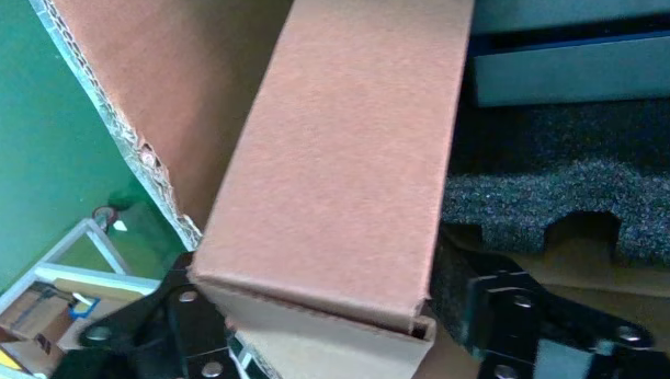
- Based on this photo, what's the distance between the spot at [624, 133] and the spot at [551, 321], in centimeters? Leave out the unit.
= 21.3
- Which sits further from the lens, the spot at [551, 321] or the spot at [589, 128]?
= spot at [589, 128]
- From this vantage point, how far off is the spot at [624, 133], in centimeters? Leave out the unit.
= 28.9
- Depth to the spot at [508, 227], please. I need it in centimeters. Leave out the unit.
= 31.5
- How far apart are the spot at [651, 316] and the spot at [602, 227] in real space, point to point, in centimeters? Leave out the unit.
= 6.4
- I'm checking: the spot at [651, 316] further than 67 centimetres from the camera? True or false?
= False
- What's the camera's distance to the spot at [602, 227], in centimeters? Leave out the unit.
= 33.4
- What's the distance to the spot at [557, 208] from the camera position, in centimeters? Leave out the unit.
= 29.8
